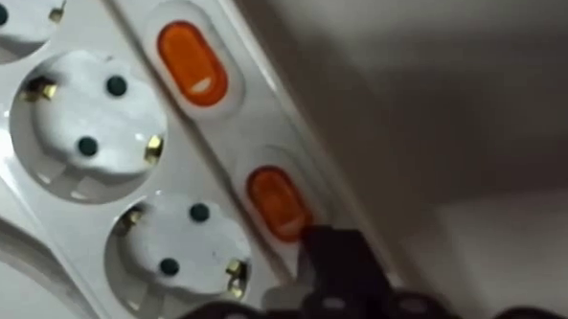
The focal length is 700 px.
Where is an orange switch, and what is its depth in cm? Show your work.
Position in the image: (280, 202)
Endpoints: (259, 216), (299, 190)
Apparent size = sqrt((299 - 259)^2 + (216 - 190)^2) = 48 px
Real size: about 1.2 cm
Distance = focal length * real size / apparent size = 700 * 1.2 / 48 = 17.5 cm
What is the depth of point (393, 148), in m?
0.210
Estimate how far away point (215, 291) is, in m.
0.202
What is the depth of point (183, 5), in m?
0.168
